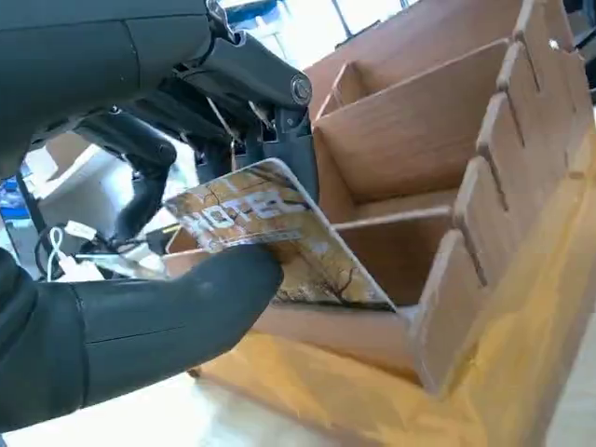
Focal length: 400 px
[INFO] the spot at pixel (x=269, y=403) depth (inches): 7.9
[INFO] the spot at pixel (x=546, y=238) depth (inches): 5.4
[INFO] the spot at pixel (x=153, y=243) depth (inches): 21.6
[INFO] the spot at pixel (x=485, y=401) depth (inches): 3.9
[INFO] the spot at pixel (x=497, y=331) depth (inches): 4.2
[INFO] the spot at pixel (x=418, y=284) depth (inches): 5.1
